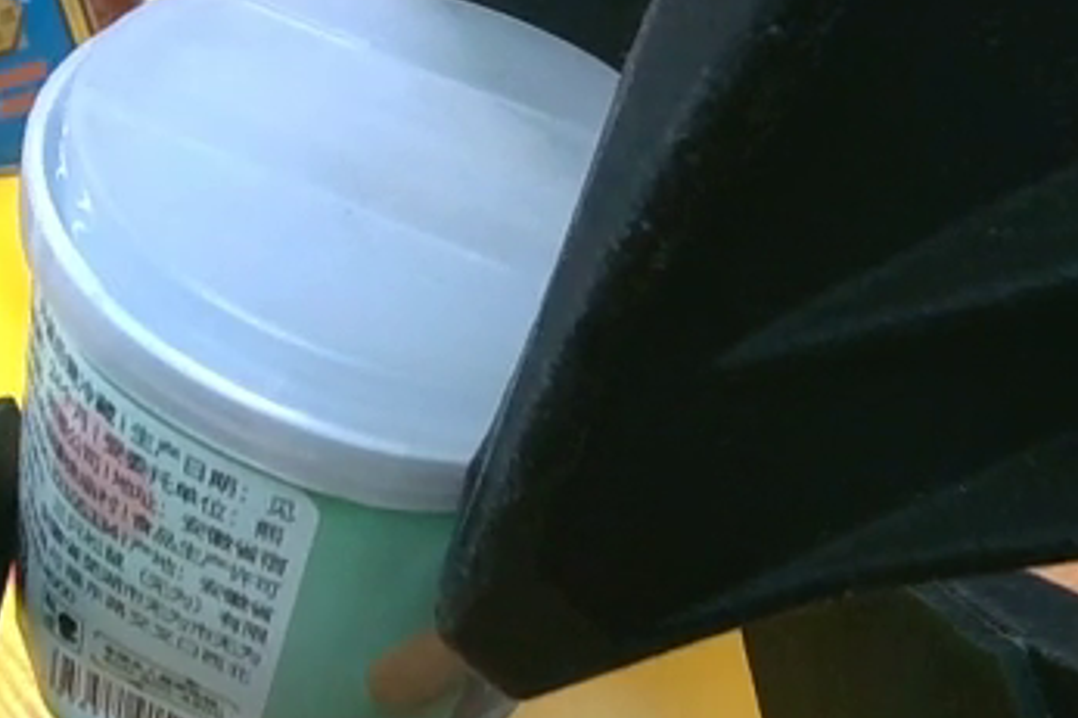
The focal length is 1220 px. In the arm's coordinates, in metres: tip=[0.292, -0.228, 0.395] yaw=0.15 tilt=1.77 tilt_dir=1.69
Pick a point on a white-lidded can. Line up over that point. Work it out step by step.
White-lidded can: at (299, 194)
Where the gripper would land: (370, 448)
Error right in the image: about 0.003 m
Error up in the image: about -0.022 m (measured in the arm's xy plane; from this camera angle, the point appears above the landing spot)
Image right, in the arm's axes = (cos(yaw), sin(yaw)) = (cos(0.15), sin(0.15)) = (0.989, 0.149)
Image up, in the arm's axes = (-sin(yaw), cos(yaw)) = (-0.149, 0.989)
Move = error right * image right + error up * image up = 0.003 * (0.989, 0.149) + (-0.022) * (-0.149, 0.989) = (0.006, -0.021) m
Target = tip + move = (0.292, -0.228) + (0.006, -0.021) = (0.298, -0.249) m
Length of the move = sqrt(0.006^2 + (-0.021)^2) = 0.022 m
Lined up already (within 0.02 m)? 0.022 >= 0.02, so no
